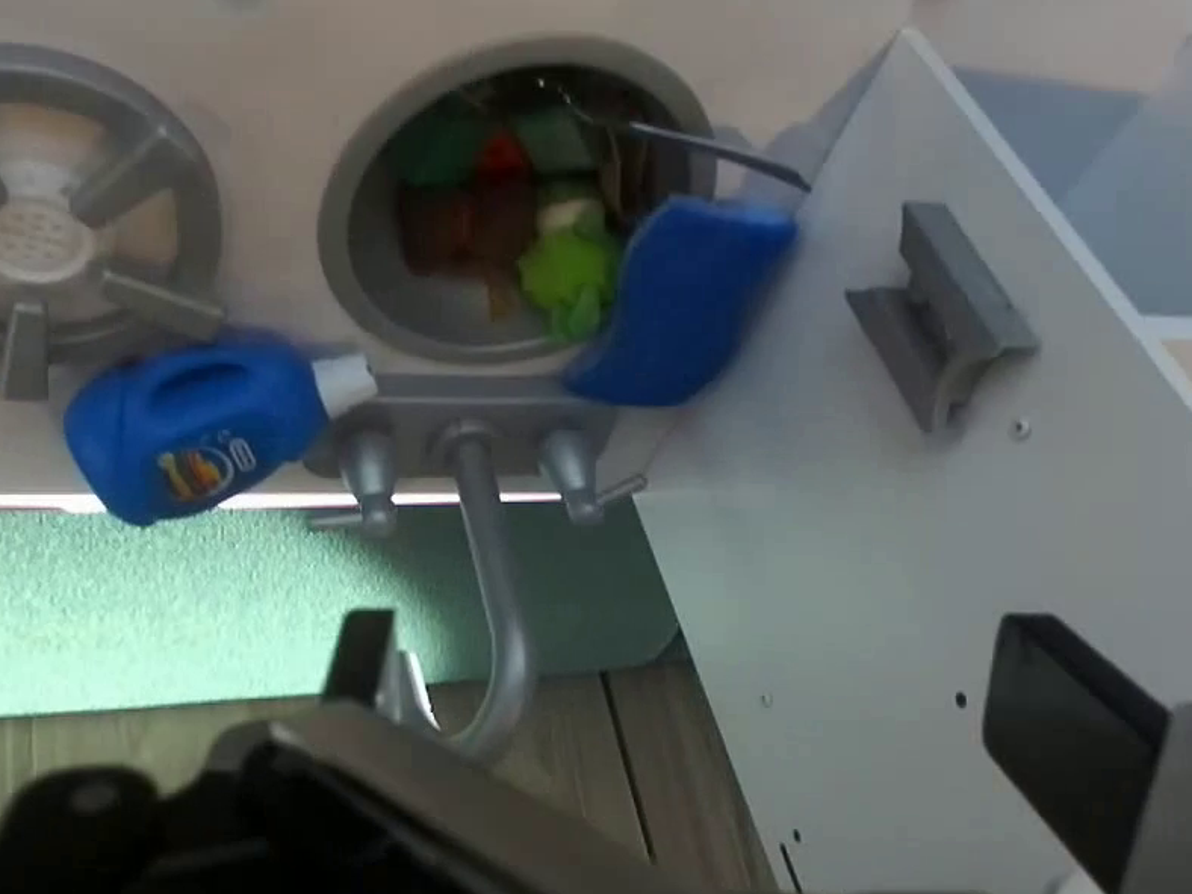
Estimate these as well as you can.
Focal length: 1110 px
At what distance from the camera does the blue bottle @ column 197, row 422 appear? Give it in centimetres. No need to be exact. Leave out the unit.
42

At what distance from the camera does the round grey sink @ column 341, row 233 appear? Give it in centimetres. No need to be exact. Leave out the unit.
41

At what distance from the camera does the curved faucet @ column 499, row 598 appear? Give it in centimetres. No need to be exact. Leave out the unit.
47

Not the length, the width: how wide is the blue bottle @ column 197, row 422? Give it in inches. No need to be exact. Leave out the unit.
2

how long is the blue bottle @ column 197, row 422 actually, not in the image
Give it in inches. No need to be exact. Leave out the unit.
5

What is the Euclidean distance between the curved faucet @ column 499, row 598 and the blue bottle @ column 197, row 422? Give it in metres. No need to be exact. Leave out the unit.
0.14

